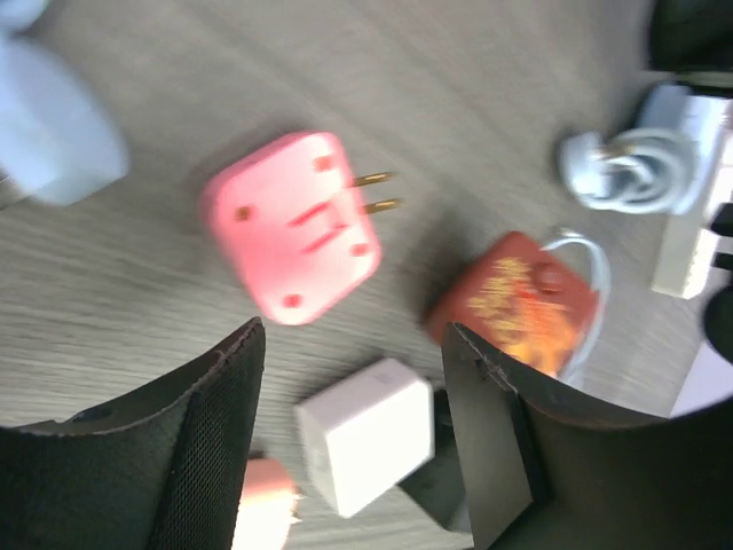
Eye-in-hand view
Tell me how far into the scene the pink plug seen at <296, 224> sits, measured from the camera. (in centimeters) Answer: 16.7 centimeters.
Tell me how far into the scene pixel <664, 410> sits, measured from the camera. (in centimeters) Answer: 61.5 centimeters.
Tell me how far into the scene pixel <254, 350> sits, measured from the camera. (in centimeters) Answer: 13.2 centimeters.
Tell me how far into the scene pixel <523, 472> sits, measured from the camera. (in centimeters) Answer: 8.0 centimeters.
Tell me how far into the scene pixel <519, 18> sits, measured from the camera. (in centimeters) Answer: 23.2 centimeters.
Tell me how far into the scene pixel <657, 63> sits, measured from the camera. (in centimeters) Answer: 24.5 centimeters.
